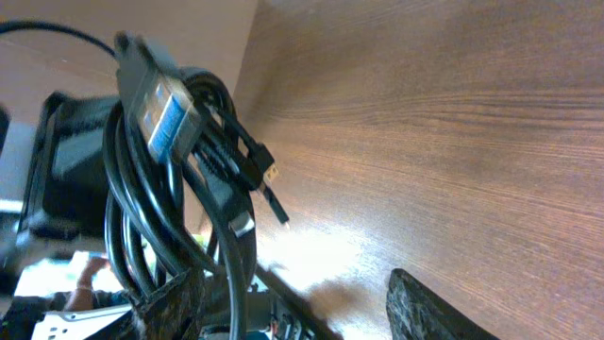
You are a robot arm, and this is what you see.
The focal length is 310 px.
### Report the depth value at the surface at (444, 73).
385 mm

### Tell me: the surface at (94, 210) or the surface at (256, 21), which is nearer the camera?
the surface at (94, 210)

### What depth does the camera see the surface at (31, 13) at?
732 mm

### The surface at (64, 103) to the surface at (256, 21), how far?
921 mm

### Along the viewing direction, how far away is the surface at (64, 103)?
180 mm

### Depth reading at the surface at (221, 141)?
171 mm

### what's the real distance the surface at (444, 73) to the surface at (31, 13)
932 mm

